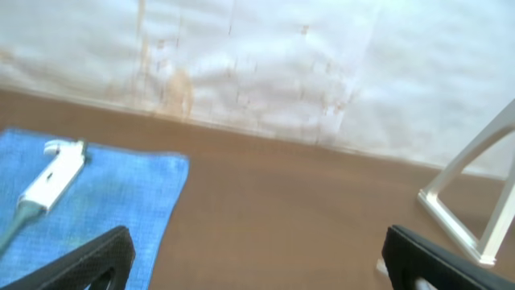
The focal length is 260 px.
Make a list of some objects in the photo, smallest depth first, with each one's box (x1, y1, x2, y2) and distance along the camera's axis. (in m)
white handheld tool: [0, 140, 87, 256]; 0.306 m
blue cloth: [0, 129, 189, 289]; 0.371 m

